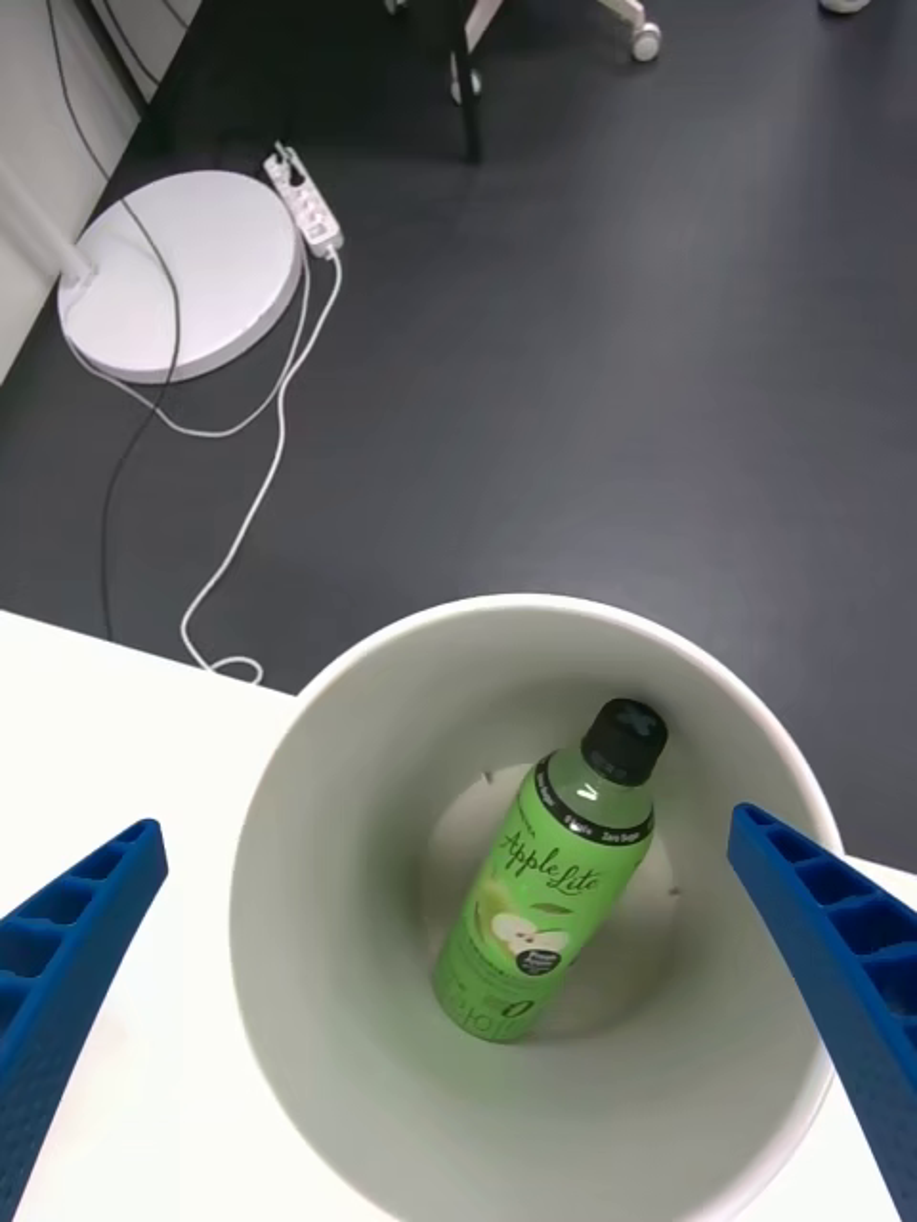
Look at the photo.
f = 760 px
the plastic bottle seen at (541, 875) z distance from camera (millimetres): 324
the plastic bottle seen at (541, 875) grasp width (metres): 0.06
